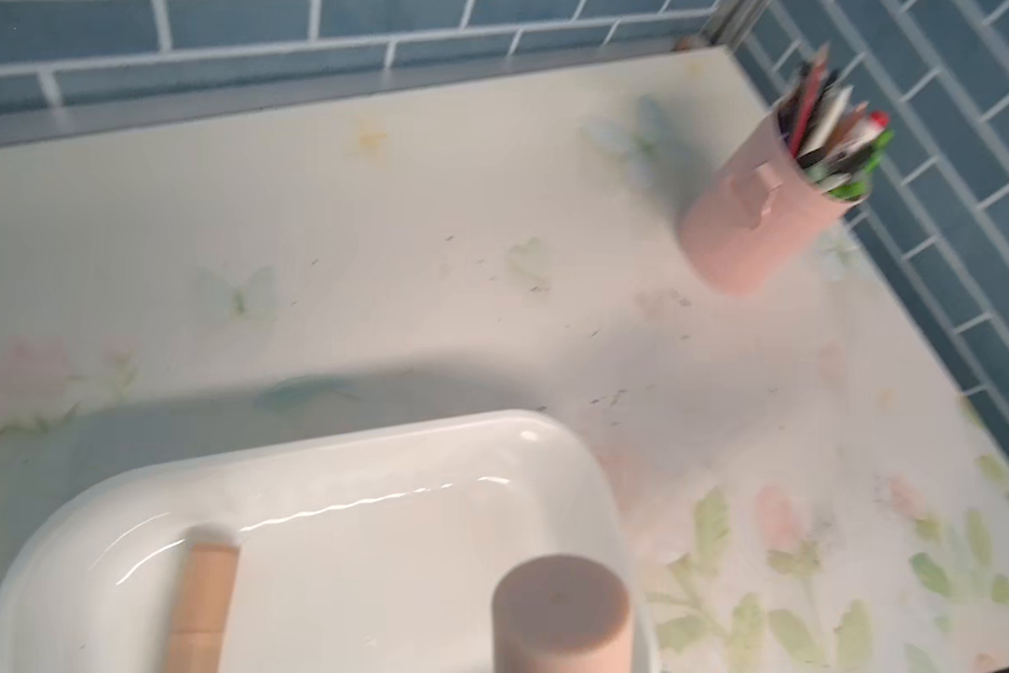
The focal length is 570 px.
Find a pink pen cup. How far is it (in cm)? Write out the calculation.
Pixel: (764, 212)
Edge pixels: (701, 277), (802, 170)
Size in the image = √((802 − 701)² + (277 − 170)²) = 147 px
Actual size ≈ 11.2 cm
Depth = focal length × actual size ÷ size in the image = 570 × 11.2 ÷ 147 = 43.4 cm
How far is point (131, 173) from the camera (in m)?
0.323
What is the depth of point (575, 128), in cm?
49.6
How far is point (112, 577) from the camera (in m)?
0.249
